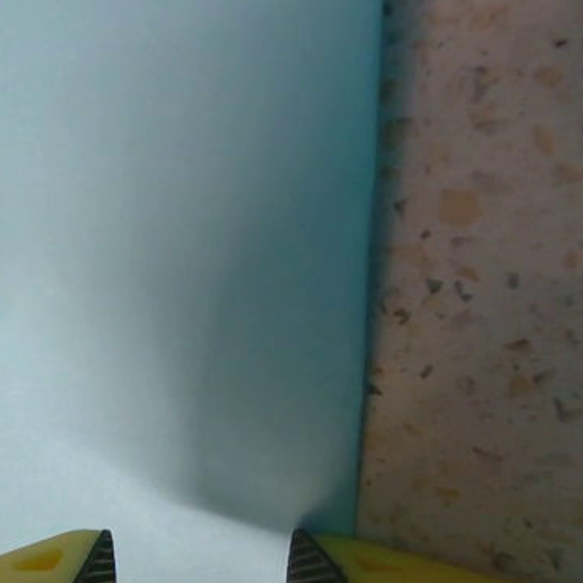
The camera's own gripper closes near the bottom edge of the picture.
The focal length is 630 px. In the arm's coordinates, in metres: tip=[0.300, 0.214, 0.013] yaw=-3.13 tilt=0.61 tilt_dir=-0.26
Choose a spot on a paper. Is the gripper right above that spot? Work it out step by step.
Paper: pixel (120, 130)
Spot straight below the gripper: (237, 532)
Offset right in the image ≈ -0.018 m
Offset up in the image ≈ 0.061 m
Image right, in the arm's axes = (cos(yaw), sin(yaw)) = (cos(-3.13), sin(-3.13)) = (-1.000, -0.012)
Image up, in the arm's axes = (-sin(yaw), cos(yaw)) = (0.012, -1.000)
Move = offset right × image right + offset up × image up = -0.018 × (-1.000, -0.012) + 0.061 × (0.012, -1.000) = (0.019, -0.061) m
Goal = tip + move = (0.300, 0.214) + (0.019, -0.061) = (0.319, 0.153) m
Distance to move = √(0.019² + (-0.061)²) = 0.064 m
Lined up (within 0.02 m)? 0.064 ≥ 0.02, so no
